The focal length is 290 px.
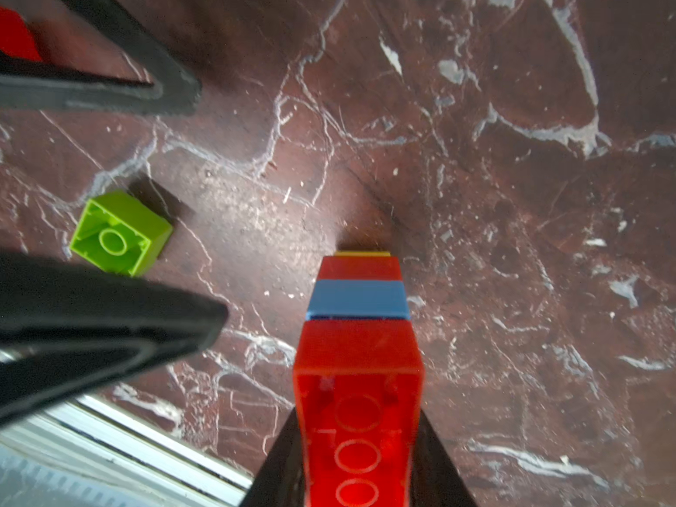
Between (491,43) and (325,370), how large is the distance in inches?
5.63

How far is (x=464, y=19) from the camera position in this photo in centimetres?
12.2

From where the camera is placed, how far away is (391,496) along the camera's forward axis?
3.44 inches

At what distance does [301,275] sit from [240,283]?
3.9 cm

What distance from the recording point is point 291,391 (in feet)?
0.719

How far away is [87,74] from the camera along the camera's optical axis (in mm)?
112

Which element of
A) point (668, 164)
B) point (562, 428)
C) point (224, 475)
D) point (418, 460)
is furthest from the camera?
point (224, 475)

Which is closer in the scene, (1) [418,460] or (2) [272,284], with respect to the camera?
(1) [418,460]

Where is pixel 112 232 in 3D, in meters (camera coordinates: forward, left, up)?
(0.157, 0.114, 0.010)

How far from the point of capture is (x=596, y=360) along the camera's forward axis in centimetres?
18.6

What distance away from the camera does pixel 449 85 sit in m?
0.132

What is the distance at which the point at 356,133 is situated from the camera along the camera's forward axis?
0.476 feet

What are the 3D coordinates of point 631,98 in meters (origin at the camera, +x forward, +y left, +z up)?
(0.127, -0.136, 0.067)

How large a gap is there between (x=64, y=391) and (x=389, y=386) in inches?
2.60

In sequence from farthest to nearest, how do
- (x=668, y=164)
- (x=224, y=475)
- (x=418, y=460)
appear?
(x=224, y=475)
(x=668, y=164)
(x=418, y=460)

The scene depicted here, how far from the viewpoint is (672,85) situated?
0.405 ft

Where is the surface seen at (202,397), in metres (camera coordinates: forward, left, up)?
(0.229, 0.101, -0.101)

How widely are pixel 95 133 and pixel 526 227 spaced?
9.07 inches

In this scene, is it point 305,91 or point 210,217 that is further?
point 210,217

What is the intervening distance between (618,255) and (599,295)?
0.025 meters

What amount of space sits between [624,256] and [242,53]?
224mm

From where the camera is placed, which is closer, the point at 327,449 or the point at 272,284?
the point at 327,449

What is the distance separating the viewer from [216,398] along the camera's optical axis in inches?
9.00
